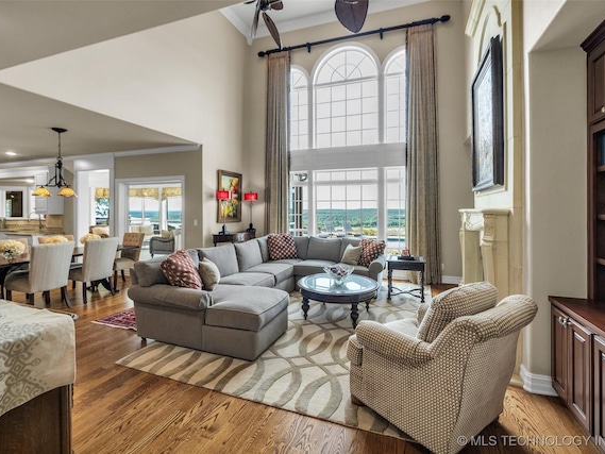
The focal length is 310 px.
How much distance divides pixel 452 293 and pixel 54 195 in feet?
29.0

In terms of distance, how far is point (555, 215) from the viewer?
213cm

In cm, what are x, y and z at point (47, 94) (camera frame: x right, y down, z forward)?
(-287, -150, 354)

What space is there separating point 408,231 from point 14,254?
6008 millimetres

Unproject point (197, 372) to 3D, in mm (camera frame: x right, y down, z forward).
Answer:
(-850, 1180, 2510)

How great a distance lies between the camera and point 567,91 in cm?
210

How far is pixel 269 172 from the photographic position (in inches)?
277

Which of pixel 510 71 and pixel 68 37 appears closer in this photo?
pixel 68 37

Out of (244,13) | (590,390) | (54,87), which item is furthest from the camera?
(244,13)

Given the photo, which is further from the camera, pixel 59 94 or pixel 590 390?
pixel 59 94

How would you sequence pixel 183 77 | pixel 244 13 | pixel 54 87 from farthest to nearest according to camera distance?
pixel 244 13, pixel 183 77, pixel 54 87

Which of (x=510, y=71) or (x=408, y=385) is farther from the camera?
(x=510, y=71)

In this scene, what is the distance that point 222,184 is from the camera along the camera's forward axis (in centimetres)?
647

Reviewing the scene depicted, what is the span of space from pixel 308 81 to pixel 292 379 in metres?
6.39

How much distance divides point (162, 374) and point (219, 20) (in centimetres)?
677

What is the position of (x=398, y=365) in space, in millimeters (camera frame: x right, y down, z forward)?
(544, 782, 1719)

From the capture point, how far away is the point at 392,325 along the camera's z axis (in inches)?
85.5

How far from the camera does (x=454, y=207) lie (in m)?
5.66

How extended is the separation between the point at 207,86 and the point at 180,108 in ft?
3.48

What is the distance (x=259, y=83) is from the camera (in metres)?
7.28

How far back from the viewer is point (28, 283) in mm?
3779

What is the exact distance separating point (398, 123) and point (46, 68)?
5.56 meters

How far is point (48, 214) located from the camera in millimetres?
7506
